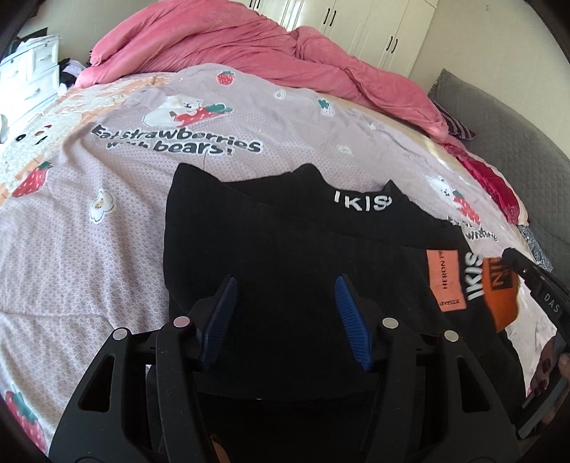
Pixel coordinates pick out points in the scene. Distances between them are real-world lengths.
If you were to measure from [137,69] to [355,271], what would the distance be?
0.890 metres

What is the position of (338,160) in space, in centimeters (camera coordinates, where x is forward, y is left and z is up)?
(31.5, -8.1, 10.1)

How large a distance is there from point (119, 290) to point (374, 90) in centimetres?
109.5

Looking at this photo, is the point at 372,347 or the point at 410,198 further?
the point at 410,198

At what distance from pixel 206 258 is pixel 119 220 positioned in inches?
3.40

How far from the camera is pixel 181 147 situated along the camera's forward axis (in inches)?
9.26

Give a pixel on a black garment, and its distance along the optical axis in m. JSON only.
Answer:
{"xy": [285, 242], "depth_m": 0.163}

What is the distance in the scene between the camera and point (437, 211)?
30.8 centimetres

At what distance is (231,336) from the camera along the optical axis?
11.2cm

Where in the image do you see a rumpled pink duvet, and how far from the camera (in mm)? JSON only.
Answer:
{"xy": [249, 46], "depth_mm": 635}

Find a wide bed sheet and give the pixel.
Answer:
(89, 221)

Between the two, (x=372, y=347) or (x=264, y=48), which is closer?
(x=372, y=347)

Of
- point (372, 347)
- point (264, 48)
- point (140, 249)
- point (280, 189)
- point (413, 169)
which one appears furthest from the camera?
point (264, 48)

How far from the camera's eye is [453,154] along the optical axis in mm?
912

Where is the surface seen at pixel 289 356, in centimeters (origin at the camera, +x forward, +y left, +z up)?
(11.1, -0.3, -7.5)

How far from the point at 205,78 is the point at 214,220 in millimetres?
498

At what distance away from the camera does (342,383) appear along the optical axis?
9.9cm

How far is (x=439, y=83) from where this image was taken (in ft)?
4.287

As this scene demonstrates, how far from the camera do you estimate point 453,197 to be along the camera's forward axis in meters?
0.400

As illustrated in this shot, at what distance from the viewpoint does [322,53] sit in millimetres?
775
